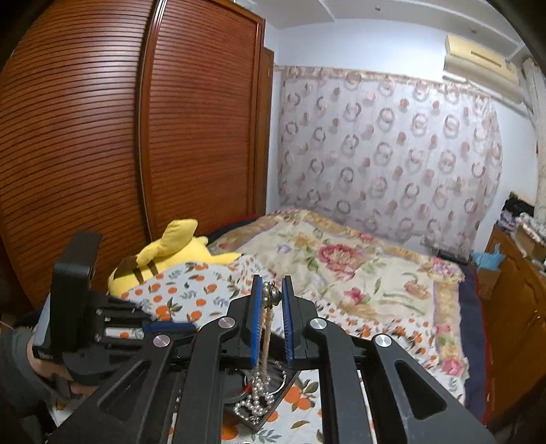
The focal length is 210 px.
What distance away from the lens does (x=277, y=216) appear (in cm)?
137.5

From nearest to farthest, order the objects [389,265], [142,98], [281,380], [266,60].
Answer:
[281,380] < [142,98] < [389,265] < [266,60]

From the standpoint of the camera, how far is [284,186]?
2.326 meters

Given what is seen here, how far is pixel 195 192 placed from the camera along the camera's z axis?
0.991 m

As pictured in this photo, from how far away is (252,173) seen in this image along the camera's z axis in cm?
130.9

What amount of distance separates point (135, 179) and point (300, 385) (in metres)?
0.905

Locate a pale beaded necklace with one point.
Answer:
[265, 336]

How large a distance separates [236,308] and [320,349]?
4.3 centimetres

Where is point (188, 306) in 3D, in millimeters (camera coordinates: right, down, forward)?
(-162, 148, 369)

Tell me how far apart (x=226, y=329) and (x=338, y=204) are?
2.096 metres

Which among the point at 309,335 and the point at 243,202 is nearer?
the point at 309,335

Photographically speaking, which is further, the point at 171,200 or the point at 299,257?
the point at 299,257

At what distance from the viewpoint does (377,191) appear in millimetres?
1764

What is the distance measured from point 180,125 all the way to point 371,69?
176.9 centimetres

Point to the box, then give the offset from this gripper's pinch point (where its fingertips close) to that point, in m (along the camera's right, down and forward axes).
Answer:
(273, 406), offset (0.001, 0.157, 0.042)

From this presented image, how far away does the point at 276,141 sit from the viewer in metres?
2.164

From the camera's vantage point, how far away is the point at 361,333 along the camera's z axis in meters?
0.574

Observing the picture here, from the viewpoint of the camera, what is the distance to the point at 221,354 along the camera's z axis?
65 millimetres

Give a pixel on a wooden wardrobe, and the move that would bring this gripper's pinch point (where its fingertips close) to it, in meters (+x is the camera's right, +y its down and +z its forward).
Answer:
[102,154], offset (-0.647, -0.329, 0.441)

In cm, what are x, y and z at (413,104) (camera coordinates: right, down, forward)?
(123.7, -109.8, 127.3)
